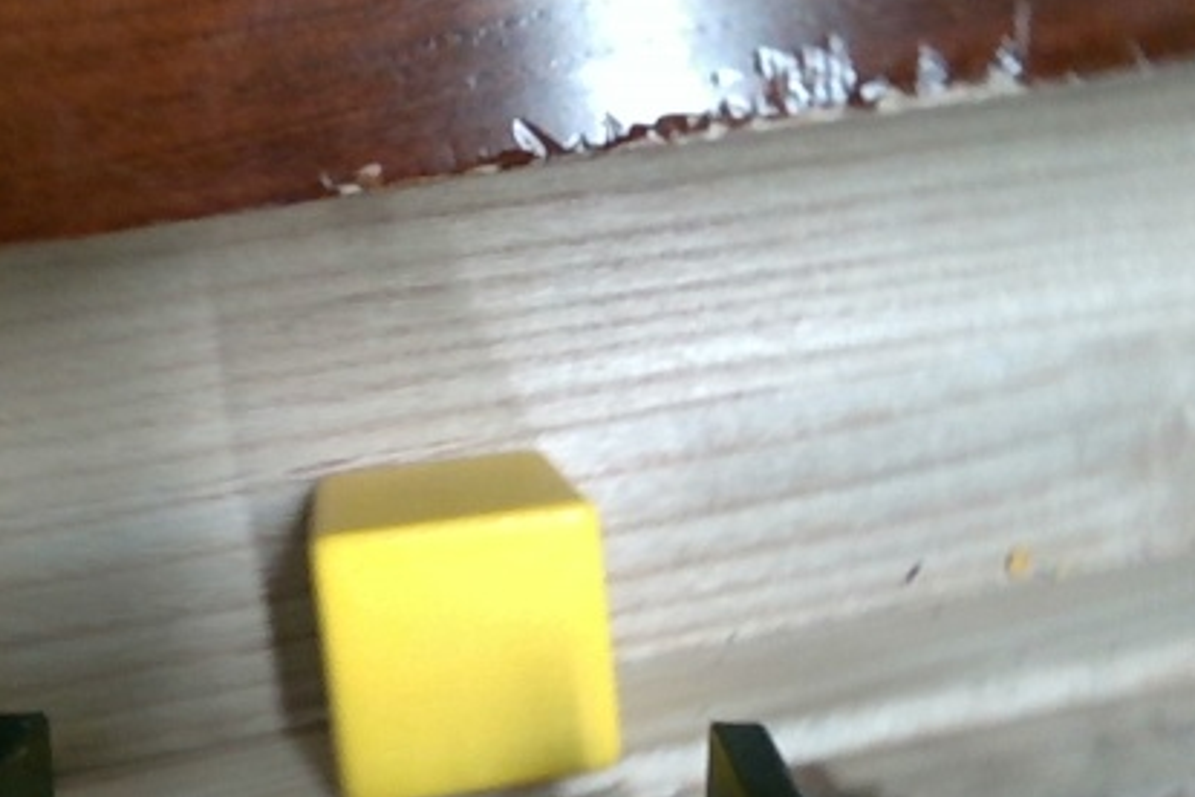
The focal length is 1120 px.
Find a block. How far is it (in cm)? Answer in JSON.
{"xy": [463, 625], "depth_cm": 19.0}
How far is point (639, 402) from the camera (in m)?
0.237
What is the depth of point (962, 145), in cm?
23.9
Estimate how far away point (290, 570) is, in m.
0.233
